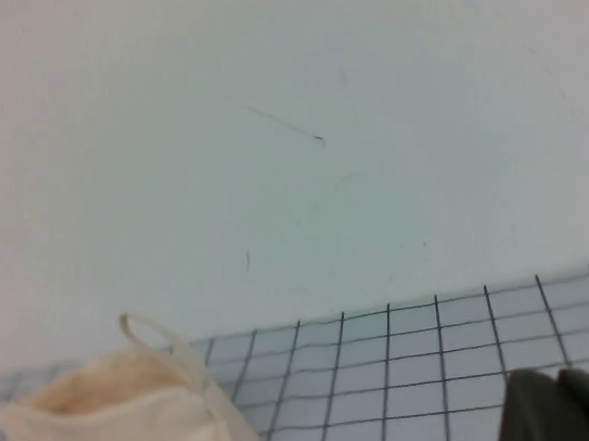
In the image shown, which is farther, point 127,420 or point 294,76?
point 294,76

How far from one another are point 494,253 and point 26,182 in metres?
0.472

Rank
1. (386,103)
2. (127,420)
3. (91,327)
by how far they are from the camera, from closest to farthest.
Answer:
(127,420)
(386,103)
(91,327)

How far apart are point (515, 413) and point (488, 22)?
0.480 meters

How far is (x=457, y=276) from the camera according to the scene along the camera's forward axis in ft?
2.103

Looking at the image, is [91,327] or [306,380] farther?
[91,327]

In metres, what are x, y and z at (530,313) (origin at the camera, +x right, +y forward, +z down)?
(0.210, 0.588, 0.083)

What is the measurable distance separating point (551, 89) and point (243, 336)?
0.383m

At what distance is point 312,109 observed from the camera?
589 millimetres

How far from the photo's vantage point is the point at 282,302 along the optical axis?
688 mm

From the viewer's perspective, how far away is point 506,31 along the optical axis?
1.753 feet

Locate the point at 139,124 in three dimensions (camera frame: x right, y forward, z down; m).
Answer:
(-0.147, 0.626, -0.091)

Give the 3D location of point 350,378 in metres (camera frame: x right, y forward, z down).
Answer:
(0.050, 0.580, 0.141)

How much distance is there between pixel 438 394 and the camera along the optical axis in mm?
529

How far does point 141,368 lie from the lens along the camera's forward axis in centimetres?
53.3

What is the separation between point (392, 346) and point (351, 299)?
81mm

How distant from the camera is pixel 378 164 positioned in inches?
23.68

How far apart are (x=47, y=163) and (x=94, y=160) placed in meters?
0.052

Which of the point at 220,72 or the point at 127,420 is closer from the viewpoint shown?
the point at 127,420

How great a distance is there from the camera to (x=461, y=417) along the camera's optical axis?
0.500 metres

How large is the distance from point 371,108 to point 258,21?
12.2 centimetres

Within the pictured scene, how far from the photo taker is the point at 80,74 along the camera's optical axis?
0.615m

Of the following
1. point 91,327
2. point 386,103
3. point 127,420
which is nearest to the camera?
point 127,420
